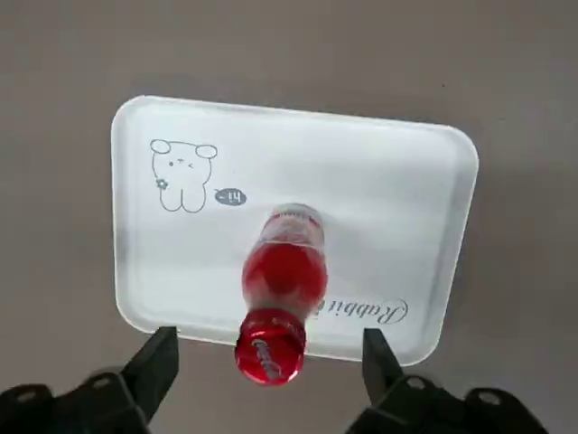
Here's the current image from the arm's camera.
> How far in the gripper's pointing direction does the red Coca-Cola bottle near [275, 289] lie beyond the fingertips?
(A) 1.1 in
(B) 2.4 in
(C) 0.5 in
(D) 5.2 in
C
